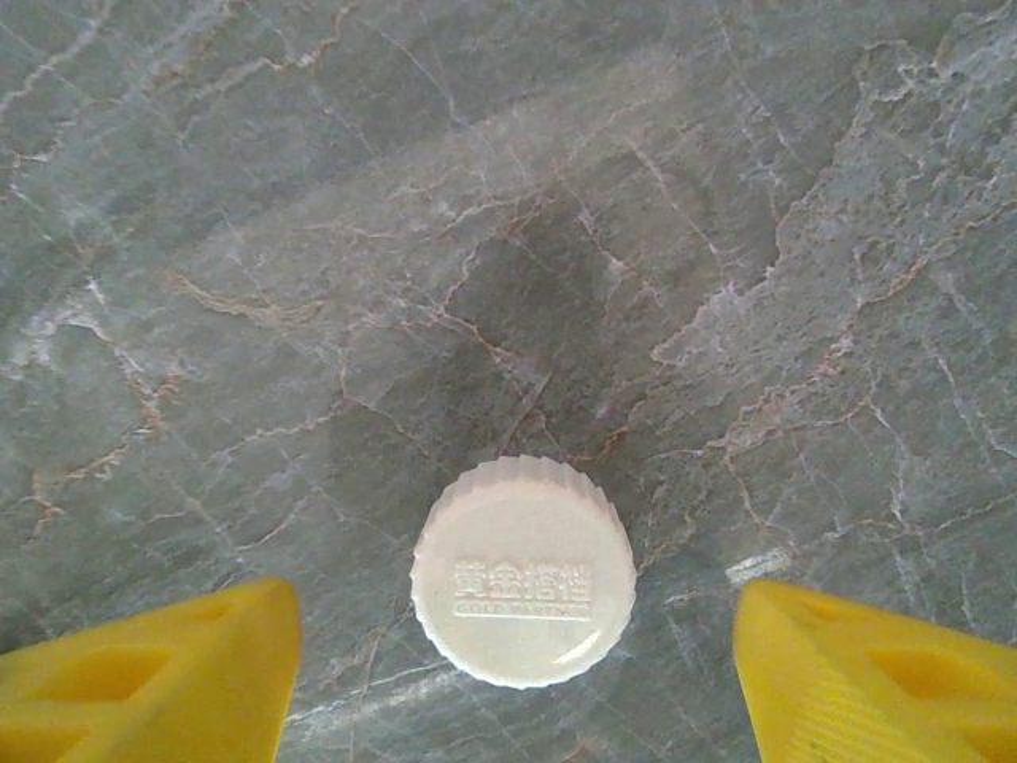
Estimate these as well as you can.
### Please check if the cap's width goes beyond 6.9 centimeters.
no

